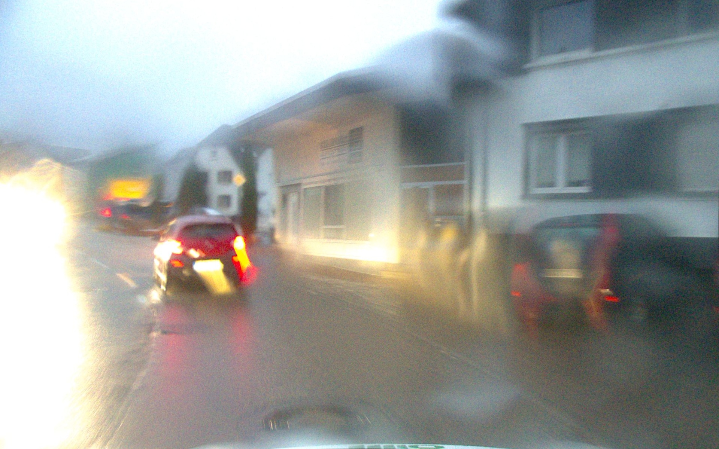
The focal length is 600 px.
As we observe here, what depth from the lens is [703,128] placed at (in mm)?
10796

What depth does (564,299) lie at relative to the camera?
7803 mm

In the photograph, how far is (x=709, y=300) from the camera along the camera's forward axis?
6.13 meters

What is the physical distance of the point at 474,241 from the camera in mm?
13412

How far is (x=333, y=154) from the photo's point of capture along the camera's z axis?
64.3ft

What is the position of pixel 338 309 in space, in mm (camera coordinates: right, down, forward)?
(-468, 1472, 10509)

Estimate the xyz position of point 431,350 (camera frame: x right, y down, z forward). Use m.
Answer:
(0.82, 1.53, 7.47)

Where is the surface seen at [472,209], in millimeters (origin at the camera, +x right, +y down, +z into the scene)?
(2391, -246, 13552)

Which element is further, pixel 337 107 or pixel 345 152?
pixel 345 152

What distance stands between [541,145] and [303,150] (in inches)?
421

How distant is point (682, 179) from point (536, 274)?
4.73 m

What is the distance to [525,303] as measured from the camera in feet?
27.1

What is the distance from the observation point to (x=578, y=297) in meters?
7.74

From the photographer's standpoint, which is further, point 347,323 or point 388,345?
point 347,323

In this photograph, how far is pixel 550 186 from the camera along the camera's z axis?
12640 mm

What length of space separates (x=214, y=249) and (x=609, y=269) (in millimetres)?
7336

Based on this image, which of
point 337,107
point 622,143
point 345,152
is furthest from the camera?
point 345,152

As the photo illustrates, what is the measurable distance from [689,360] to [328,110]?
1198 cm

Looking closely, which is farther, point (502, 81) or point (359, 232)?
point (359, 232)

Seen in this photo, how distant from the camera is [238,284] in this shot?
38.8 ft

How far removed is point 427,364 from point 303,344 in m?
1.80

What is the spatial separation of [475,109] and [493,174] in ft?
4.86

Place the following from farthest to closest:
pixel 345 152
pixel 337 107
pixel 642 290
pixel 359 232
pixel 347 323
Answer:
pixel 345 152
pixel 359 232
pixel 337 107
pixel 347 323
pixel 642 290
